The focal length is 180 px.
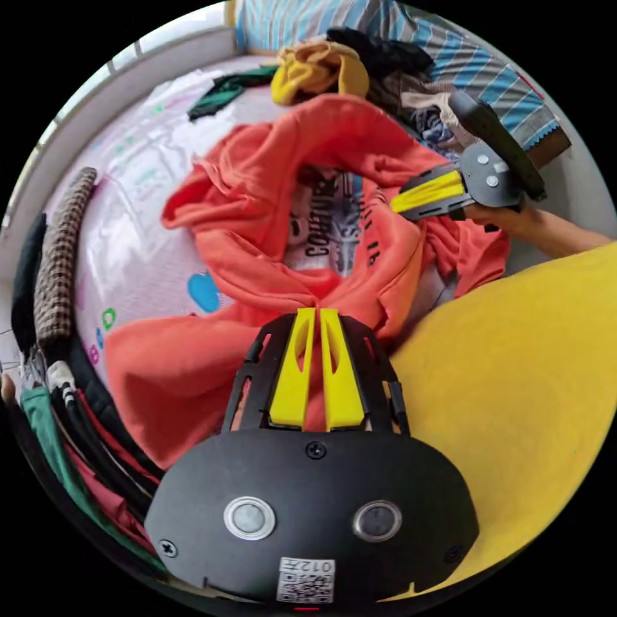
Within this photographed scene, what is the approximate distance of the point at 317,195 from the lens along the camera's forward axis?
387mm

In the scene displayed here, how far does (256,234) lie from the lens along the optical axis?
315mm

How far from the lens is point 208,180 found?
302 millimetres

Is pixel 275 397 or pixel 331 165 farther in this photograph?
pixel 331 165

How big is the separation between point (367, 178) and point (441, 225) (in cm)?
22.9

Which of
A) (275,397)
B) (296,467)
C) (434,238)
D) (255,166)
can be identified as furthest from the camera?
(434,238)

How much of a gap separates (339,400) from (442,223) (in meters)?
0.52

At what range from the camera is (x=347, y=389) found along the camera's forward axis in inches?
2.90

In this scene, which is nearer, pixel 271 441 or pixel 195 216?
pixel 271 441

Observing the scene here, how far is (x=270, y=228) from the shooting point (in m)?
0.33

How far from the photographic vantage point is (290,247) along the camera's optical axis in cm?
37.0

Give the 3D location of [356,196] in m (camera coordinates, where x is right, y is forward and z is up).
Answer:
(0.119, 0.397, 0.303)

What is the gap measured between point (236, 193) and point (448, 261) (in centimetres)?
50.5

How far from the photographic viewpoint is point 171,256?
335 mm

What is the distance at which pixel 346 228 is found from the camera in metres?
0.39

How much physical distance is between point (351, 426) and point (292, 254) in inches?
14.00

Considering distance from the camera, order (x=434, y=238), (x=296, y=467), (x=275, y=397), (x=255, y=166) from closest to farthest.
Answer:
(x=296, y=467)
(x=275, y=397)
(x=255, y=166)
(x=434, y=238)

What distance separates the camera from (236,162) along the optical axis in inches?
10.96

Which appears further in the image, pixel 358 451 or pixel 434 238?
pixel 434 238

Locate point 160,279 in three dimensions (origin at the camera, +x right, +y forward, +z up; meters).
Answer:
(-0.346, 0.327, 0.079)

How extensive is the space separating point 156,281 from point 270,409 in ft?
1.46

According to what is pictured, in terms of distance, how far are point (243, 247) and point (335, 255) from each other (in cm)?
19.8

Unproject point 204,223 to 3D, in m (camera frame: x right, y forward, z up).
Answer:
(-0.207, 0.290, 0.177)
